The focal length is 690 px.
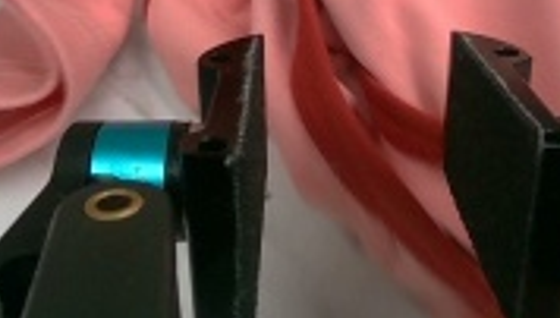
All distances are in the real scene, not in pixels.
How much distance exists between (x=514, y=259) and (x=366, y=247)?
0.056 meters

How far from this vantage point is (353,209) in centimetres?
13.3

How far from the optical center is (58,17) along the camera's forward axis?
0.471 feet

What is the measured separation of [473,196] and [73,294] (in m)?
0.054

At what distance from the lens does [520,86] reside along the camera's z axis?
8.3cm

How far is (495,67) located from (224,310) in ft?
0.148

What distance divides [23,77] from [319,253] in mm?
72

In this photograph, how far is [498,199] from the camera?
83 mm

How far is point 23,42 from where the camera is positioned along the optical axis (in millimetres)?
154

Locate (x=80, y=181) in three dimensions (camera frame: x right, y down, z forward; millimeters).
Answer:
(-23, 2, 80)

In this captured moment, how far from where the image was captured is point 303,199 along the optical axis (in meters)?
0.139

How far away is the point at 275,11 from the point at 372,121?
38mm

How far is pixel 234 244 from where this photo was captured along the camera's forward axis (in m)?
0.076

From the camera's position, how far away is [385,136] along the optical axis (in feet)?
0.438

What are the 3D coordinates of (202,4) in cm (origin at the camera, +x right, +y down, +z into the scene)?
(-1.8, -3.7, 16.2)

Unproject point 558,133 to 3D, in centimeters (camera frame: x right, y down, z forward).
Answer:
(3.0, -0.3, 7.3)

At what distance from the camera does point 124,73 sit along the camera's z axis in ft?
0.532
